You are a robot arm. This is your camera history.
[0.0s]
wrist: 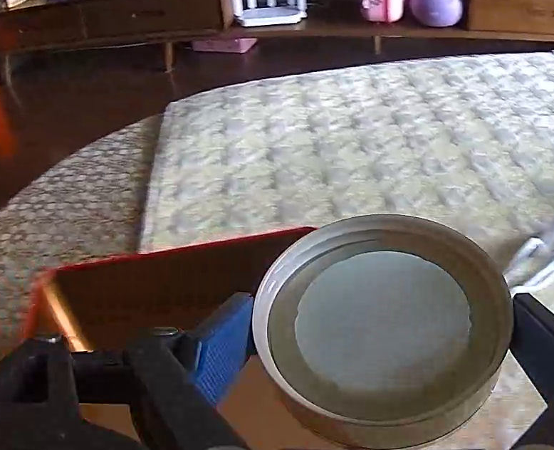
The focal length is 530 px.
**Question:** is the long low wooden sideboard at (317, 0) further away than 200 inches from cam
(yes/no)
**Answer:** No.

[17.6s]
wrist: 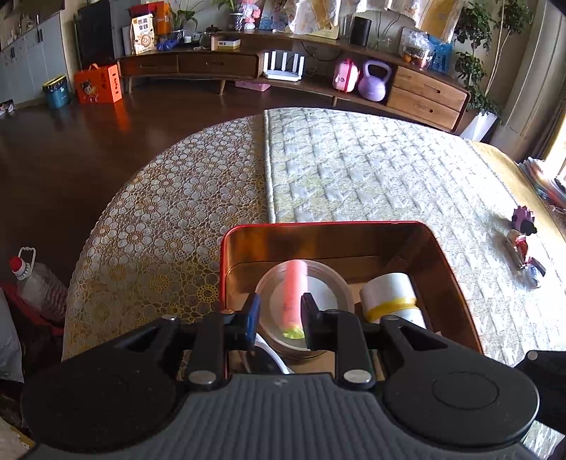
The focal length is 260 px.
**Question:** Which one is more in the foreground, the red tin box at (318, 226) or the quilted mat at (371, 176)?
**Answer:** The red tin box.

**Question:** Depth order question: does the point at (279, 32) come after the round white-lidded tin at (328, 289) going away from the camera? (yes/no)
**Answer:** Yes.

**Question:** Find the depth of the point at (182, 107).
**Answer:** 58.7 inches.

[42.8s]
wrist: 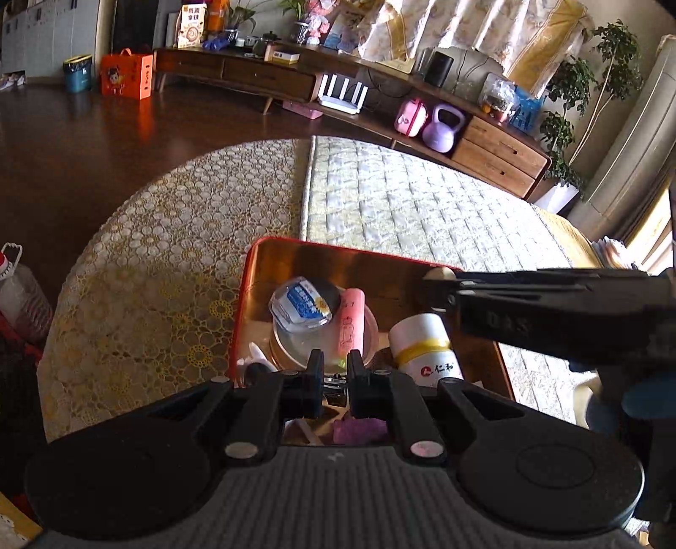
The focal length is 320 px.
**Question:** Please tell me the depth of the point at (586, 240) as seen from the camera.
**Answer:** 23.7 inches.

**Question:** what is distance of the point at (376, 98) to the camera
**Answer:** 66.5 inches.

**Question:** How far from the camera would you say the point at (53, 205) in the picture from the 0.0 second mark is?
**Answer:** 19.1 inches.

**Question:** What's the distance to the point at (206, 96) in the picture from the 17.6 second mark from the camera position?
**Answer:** 63.5 inches.

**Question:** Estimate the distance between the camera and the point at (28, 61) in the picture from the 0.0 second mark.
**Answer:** 87.1 inches.

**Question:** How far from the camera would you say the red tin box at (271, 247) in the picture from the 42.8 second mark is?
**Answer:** 8.7 inches.

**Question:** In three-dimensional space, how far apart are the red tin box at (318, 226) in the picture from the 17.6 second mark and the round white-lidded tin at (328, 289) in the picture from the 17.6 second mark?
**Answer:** 2.0 inches.

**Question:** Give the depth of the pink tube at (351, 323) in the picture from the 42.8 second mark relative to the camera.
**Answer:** 8.4 inches.

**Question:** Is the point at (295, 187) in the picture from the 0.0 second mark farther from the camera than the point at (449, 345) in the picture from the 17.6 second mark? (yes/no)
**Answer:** Yes.

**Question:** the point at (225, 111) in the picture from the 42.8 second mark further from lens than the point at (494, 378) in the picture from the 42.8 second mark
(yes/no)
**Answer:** Yes.

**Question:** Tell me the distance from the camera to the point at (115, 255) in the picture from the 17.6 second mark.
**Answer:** 9.5 inches.

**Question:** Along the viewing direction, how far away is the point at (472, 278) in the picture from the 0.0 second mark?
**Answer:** 5.6 inches.

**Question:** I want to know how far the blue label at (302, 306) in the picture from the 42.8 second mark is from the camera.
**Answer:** 8.1 inches.

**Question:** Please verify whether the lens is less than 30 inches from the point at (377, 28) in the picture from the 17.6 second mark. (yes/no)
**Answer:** No.

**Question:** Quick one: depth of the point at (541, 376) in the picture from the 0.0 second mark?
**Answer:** 4.2 inches.

